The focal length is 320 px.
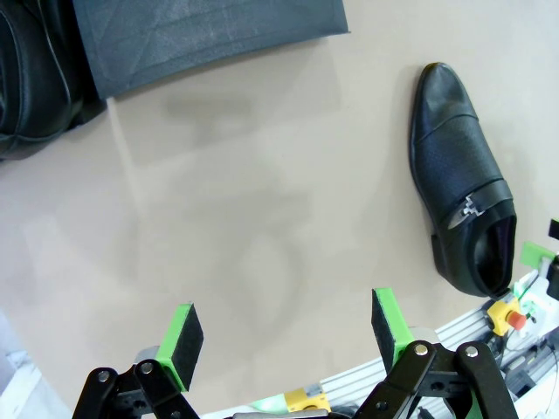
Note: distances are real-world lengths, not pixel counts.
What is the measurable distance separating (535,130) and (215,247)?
1.646ft

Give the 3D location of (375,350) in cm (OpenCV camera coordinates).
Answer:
(12.9, 18.6, 39.5)

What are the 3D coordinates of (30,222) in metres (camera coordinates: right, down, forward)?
(-0.277, 0.008, 0.273)

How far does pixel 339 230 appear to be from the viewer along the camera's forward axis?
34.2cm

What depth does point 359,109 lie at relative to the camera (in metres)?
0.315

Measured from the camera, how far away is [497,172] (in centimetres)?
28.5

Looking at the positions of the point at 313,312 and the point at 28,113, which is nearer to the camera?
the point at 28,113

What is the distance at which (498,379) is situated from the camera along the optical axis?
6.9 centimetres

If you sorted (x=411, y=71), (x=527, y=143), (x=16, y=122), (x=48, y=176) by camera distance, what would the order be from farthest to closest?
(x=527, y=143) > (x=411, y=71) > (x=48, y=176) > (x=16, y=122)

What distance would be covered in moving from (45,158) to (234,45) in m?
0.225

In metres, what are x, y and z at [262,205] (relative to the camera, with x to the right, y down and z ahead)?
(-0.018, -0.009, 0.319)

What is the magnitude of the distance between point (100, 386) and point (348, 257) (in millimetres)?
303

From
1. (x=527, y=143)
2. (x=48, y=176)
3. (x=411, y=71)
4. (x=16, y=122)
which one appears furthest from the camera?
(x=527, y=143)

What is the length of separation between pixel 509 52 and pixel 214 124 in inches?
16.92

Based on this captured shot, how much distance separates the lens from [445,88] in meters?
0.296

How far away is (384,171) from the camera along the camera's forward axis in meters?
0.336

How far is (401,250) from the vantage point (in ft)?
1.196

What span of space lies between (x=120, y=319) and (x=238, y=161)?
222 millimetres

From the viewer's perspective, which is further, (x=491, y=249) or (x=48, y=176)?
(x=491, y=249)

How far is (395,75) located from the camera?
1.028 feet

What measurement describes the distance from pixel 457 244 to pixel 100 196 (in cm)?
37.7

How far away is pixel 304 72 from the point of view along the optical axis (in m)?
0.296

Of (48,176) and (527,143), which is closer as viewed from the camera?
(48,176)
